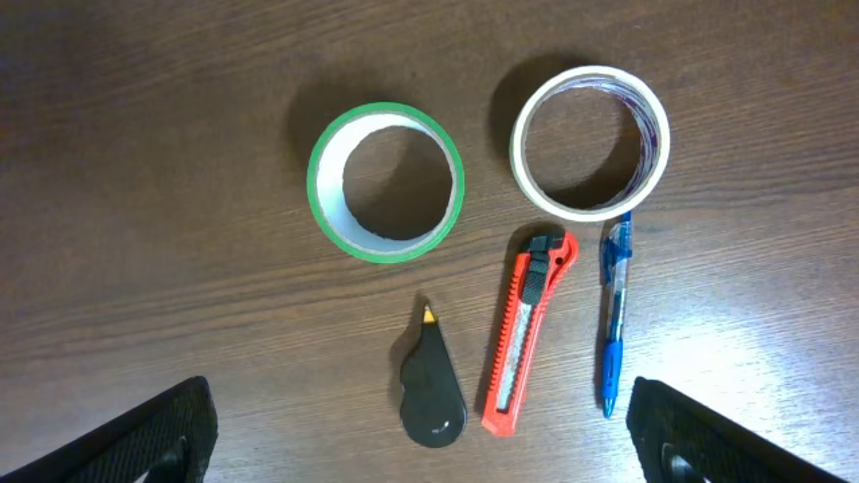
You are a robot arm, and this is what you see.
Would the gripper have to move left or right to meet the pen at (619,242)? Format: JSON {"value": "right"}
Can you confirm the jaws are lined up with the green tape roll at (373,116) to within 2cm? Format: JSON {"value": false}
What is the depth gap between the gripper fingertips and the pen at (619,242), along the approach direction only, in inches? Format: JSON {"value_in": 7.2}
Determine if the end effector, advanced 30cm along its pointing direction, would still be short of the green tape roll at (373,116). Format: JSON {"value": false}
